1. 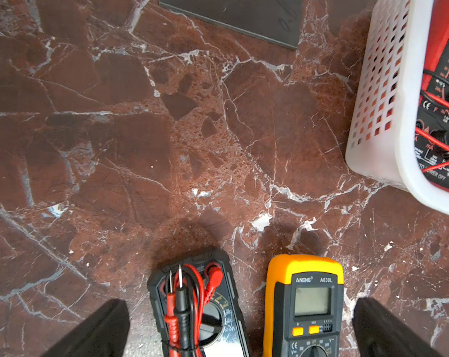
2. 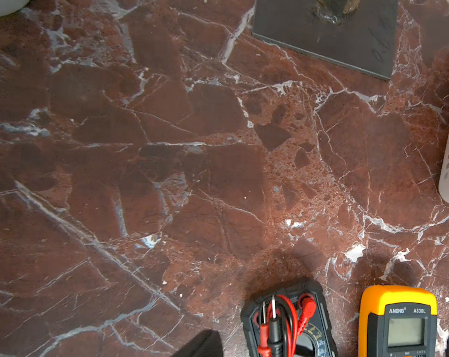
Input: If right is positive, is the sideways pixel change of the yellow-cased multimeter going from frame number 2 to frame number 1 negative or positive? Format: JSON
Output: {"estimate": "negative"}
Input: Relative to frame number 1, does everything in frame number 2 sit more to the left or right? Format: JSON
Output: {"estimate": "right"}
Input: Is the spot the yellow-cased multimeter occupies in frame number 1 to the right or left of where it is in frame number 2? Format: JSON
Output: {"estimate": "left"}
